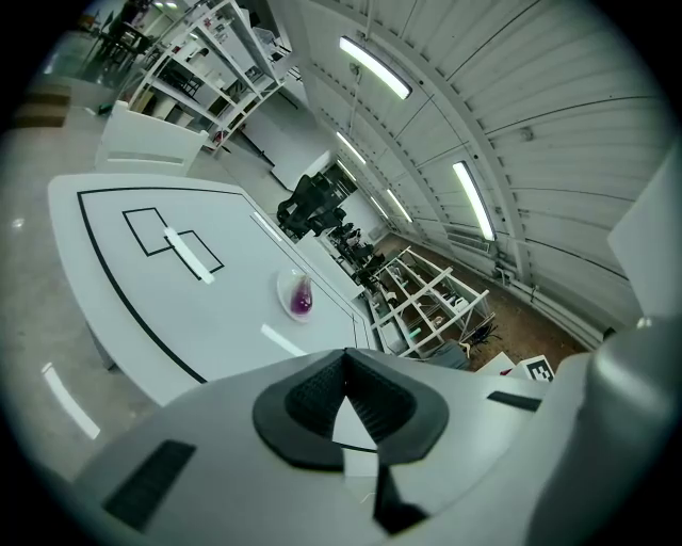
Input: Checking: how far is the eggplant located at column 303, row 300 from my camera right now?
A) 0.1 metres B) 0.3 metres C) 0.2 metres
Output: B
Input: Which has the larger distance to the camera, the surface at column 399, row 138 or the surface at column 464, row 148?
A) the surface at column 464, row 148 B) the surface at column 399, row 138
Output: B
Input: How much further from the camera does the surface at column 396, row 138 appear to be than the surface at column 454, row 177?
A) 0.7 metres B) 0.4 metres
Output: B
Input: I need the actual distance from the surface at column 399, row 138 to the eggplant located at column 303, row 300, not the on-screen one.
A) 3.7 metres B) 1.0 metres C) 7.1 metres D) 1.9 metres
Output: A
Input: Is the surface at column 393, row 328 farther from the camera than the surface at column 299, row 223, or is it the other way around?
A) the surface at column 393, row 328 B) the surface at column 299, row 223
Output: A
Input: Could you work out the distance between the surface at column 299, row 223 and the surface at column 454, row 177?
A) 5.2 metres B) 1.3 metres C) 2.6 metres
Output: C
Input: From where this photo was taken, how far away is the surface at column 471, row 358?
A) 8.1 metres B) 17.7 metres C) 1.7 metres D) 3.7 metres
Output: C
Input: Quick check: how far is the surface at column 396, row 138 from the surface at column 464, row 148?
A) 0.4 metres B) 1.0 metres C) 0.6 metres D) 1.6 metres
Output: D
